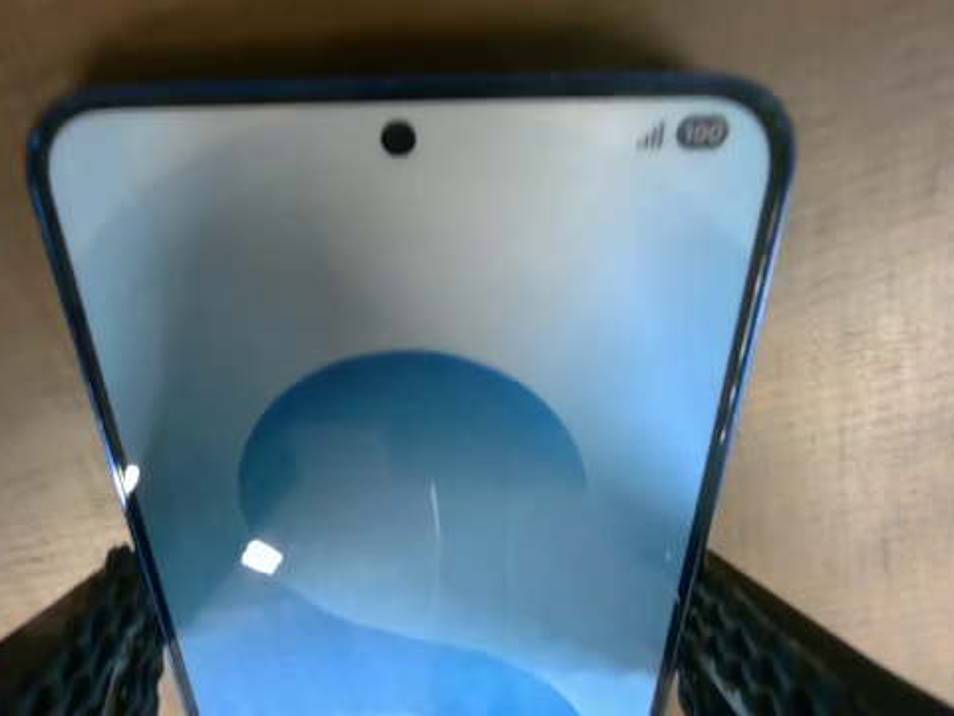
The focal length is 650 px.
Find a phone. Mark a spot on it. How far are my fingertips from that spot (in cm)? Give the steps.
Where the fingertips would meet: at (417, 588), depth: about 9.5 cm
Phone: at (412, 279), depth: about 6.9 cm
Ahead = object depth - fingertip depth = 6.9 - 9.5 = -2.6 cm
Right of the fingertips: about 0.0 cm
Down from the fingertips: about -4.2 cm
Total distance = sqrt(ahead^2 + right^2 + down^2) = sqrt((-2.6)^2 + 0.0^2 + (-4.2)^2) = 4.9 cm
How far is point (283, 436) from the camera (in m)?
0.078
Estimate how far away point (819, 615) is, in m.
0.107
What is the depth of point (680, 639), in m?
0.085
